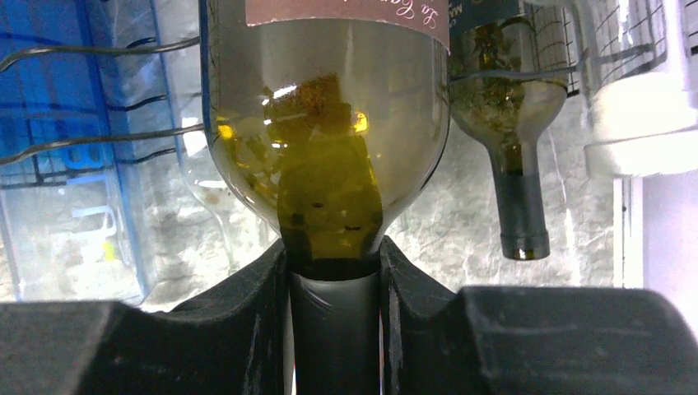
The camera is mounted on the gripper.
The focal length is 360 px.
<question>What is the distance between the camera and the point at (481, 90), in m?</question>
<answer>I'd say 0.219m.</answer>
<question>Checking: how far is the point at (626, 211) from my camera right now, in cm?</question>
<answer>30.0cm.</answer>
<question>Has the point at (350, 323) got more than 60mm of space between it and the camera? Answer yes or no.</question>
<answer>yes</answer>
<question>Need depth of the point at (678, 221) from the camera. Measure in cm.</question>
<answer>The camera is 29.8cm from the point at (678, 221).</answer>
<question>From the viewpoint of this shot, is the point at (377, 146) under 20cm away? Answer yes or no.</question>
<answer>yes</answer>
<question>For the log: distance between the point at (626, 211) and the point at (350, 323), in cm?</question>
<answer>30.3cm or so.</answer>
